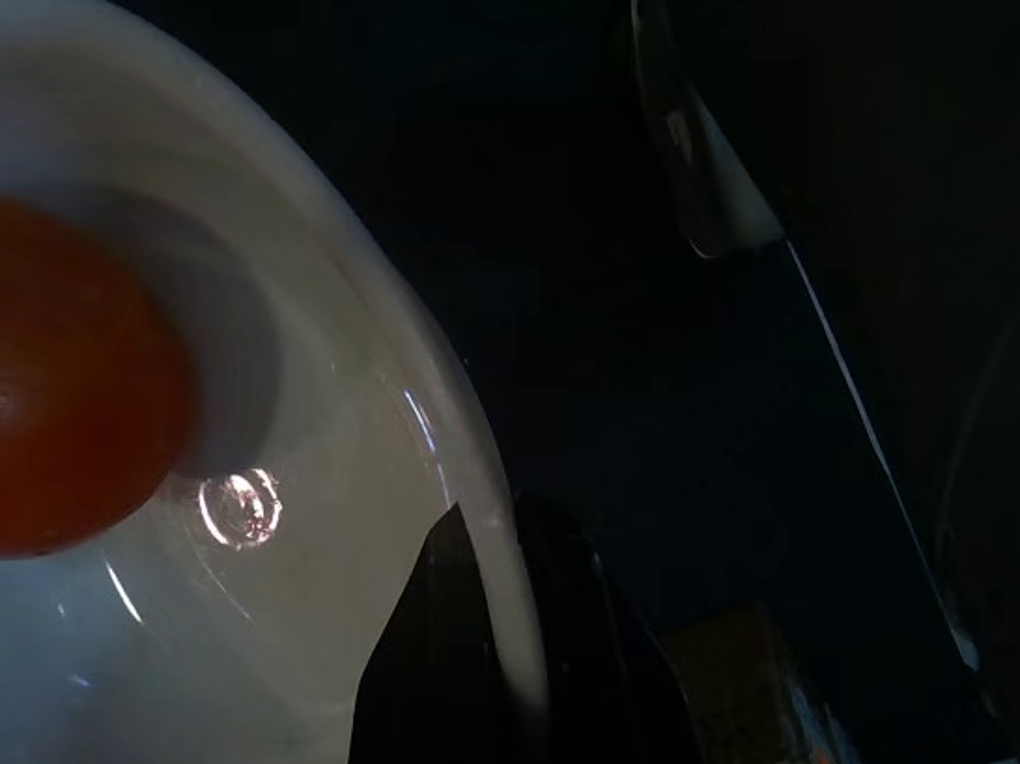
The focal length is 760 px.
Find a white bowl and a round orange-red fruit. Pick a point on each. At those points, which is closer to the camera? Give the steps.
White bowl: pixel (228, 637), depth ≈ 15.3 cm
Round orange-red fruit: pixel (14, 376), depth ≈ 9.9 cm
Compare the depths: 9.9 < 15.3
Closer to the camera: round orange-red fruit
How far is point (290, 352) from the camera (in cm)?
11.8
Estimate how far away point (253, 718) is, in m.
0.151
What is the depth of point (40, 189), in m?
0.115
